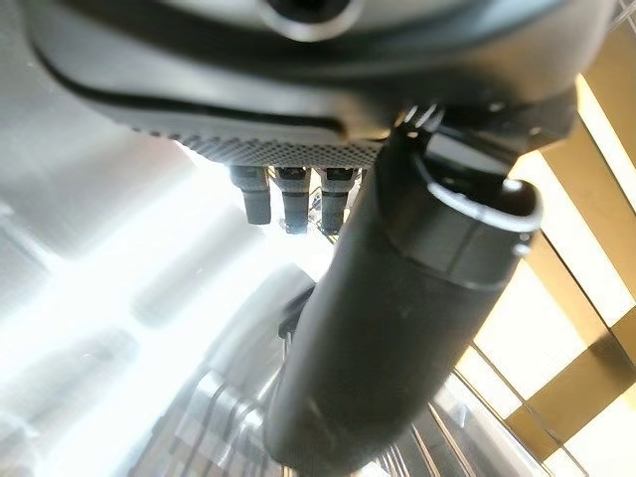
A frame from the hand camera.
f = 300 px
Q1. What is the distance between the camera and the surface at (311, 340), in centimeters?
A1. 7.3

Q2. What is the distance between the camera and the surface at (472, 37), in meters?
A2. 0.037

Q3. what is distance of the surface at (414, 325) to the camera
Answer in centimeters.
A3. 6.1

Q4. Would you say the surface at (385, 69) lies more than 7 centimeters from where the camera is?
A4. no

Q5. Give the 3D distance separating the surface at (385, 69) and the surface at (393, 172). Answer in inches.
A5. 0.6

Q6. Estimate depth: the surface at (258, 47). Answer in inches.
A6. 1.6

